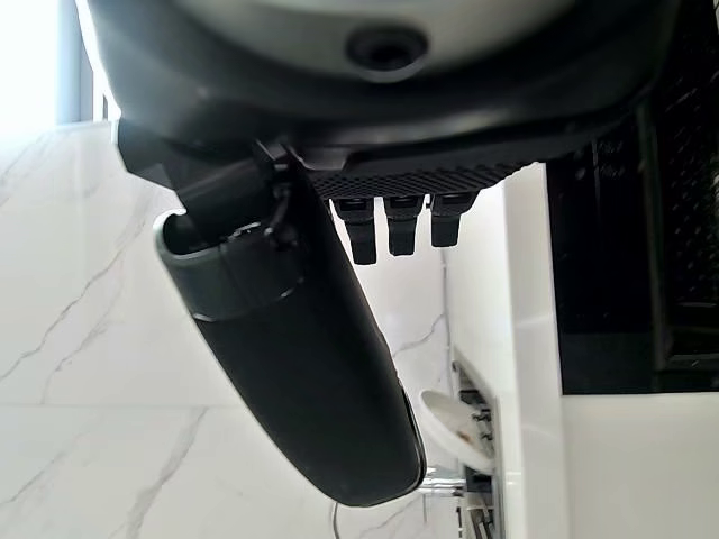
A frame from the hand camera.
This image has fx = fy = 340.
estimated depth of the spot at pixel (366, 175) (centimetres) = 6.9
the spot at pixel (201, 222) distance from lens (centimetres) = 5.8
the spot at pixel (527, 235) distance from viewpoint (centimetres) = 31.7
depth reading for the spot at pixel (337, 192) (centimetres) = 8.3
